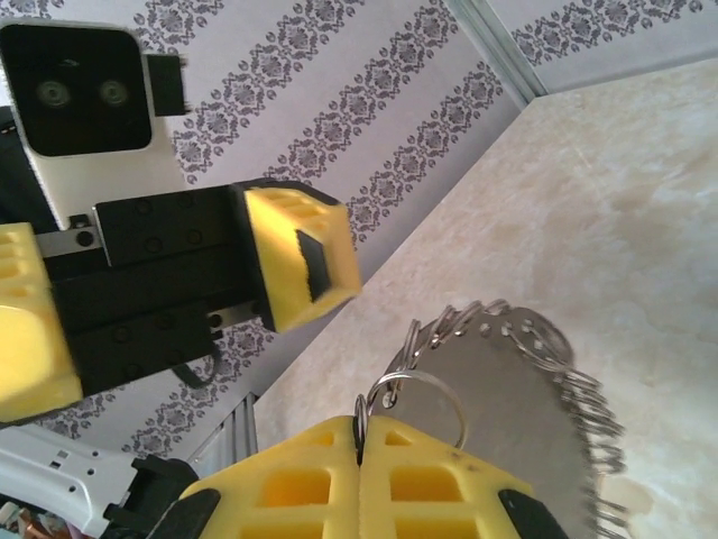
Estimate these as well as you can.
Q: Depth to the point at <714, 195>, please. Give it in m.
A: ~0.351 m
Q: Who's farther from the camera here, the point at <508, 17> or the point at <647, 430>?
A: The point at <508, 17>
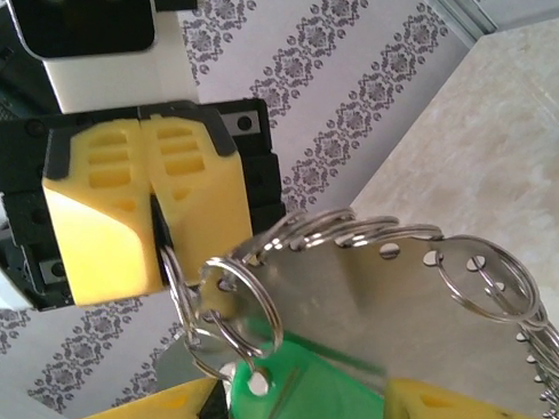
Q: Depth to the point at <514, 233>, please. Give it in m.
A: ~0.386 m
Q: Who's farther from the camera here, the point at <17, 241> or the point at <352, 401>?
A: The point at <17, 241>
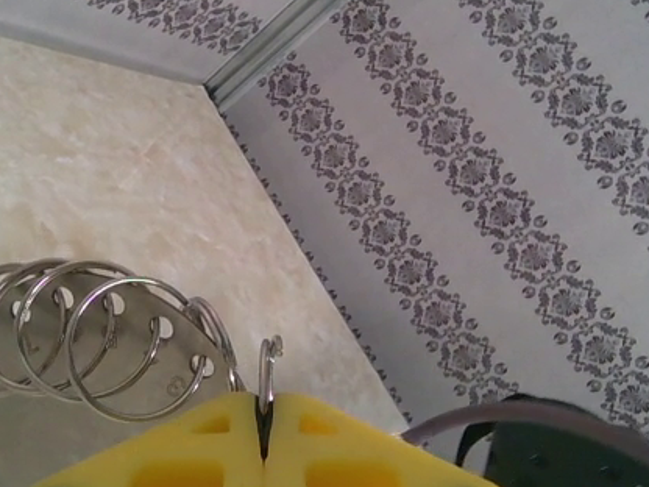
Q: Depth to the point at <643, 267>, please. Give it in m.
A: ~0.688 m
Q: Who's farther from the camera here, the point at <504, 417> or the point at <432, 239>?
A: The point at <432, 239>
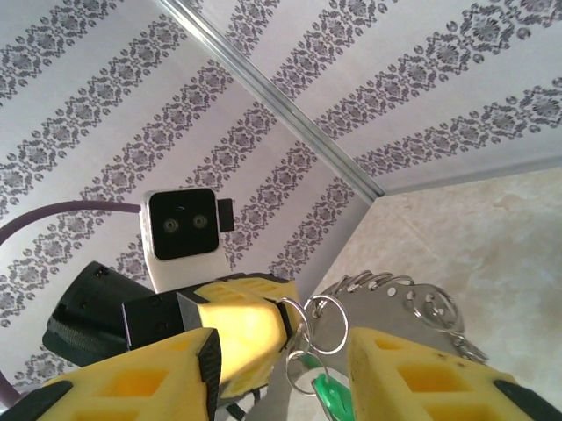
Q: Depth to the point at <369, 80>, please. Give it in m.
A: ~0.606 m
